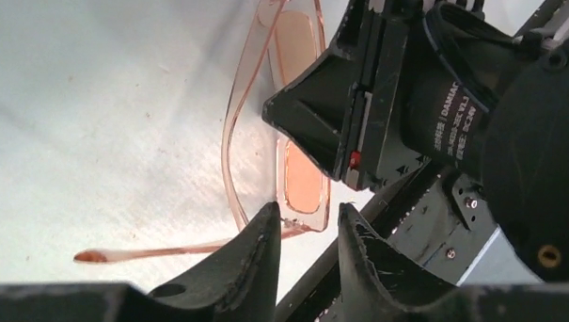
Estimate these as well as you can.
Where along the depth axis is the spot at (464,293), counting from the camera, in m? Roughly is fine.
~0.03 m
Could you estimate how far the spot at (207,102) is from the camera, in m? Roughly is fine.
~0.25 m
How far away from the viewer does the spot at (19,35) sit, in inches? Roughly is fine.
~8 in
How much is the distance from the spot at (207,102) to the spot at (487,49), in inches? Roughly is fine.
~6 in
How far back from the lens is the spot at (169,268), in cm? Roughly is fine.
~25 cm
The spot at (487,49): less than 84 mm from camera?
No
